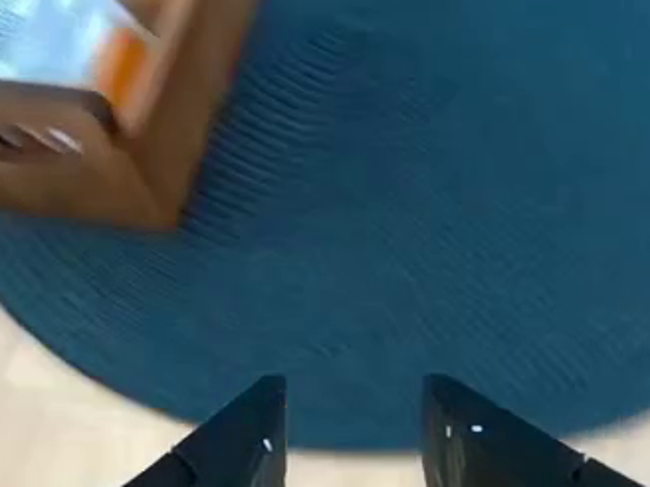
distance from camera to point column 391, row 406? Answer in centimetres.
19.9 centimetres or so.
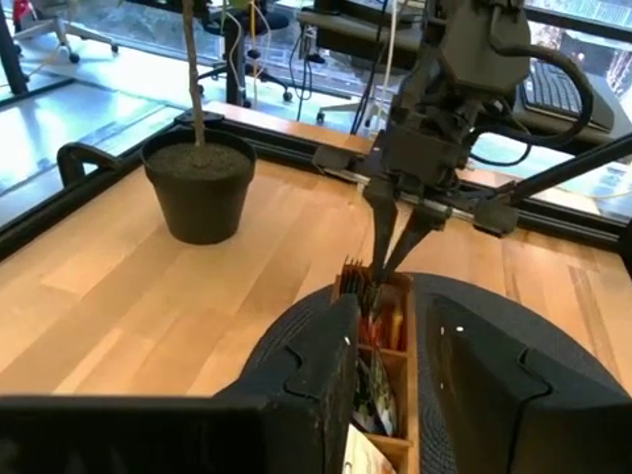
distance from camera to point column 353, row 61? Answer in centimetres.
100.7 centimetres or so.
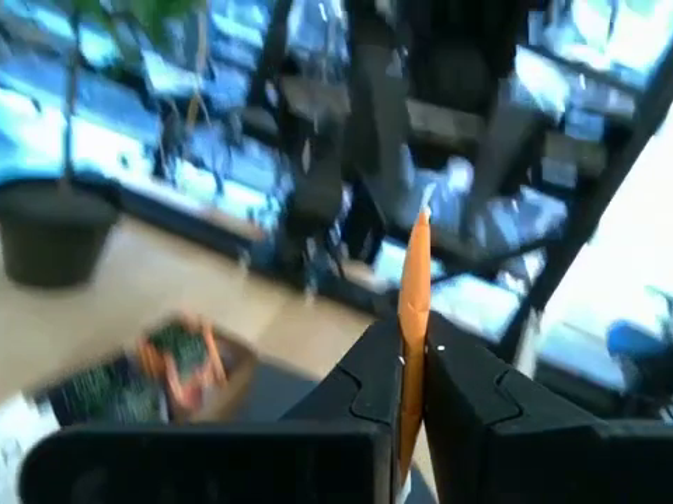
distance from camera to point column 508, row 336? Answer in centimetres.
66.5 centimetres or so.
